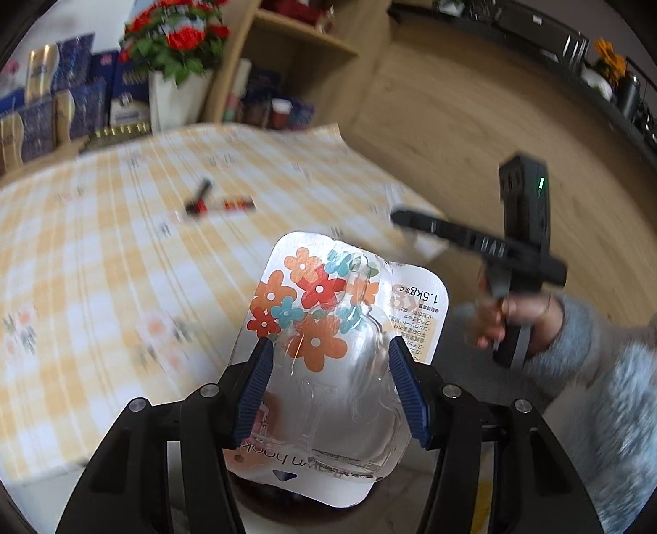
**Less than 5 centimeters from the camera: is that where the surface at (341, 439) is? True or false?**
False

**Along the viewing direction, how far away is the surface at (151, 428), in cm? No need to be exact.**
Estimated at 5 centimeters.

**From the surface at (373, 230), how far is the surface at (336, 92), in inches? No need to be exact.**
~25 inches

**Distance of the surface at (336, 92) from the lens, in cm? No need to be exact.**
It's 76 centimeters away.

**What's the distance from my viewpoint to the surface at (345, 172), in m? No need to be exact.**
Depth: 0.64 meters.

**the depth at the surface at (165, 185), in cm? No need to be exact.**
Depth: 34 centimeters.

